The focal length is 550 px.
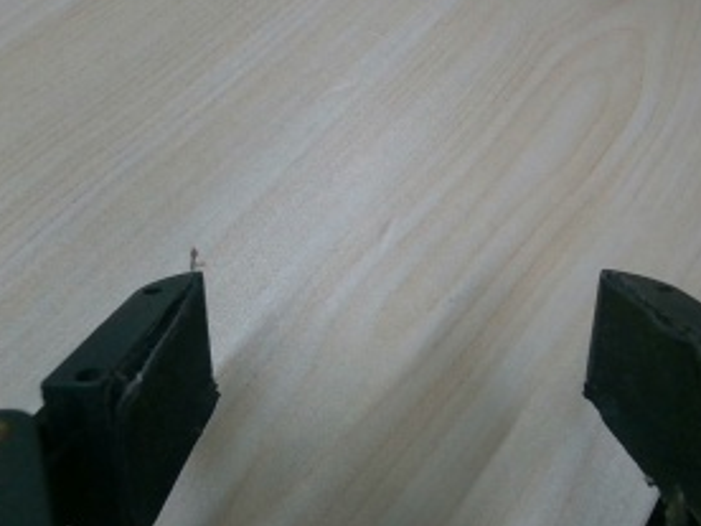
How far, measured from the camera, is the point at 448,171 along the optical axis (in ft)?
0.462

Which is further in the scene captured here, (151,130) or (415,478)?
(151,130)

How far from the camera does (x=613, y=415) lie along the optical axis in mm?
83

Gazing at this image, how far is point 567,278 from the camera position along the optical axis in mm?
132

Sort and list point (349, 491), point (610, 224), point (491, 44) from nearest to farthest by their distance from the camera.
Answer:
point (349, 491) < point (610, 224) < point (491, 44)

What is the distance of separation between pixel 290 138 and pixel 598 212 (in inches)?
3.18

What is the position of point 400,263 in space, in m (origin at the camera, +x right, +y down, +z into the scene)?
(0.012, 0.000, 0.130)

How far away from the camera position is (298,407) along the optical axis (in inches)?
4.53

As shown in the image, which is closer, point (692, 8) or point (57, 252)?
point (57, 252)

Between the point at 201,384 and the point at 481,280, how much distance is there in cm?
6.9

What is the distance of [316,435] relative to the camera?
11.3 cm

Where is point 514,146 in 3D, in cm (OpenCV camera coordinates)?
(4.4, -3.1, 14.6)

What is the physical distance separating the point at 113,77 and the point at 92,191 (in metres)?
0.034

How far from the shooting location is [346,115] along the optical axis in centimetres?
14.5

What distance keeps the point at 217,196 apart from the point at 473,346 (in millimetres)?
70

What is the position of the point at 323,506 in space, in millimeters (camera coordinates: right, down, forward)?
(-5, 48, 108)

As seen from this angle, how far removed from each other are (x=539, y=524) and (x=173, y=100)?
0.429 feet

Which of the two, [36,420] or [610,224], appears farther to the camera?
[610,224]

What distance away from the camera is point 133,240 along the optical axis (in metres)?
0.127

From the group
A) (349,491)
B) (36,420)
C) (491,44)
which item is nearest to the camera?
(36,420)

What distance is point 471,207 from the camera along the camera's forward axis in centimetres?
13.7

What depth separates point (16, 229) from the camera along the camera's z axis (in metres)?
0.126
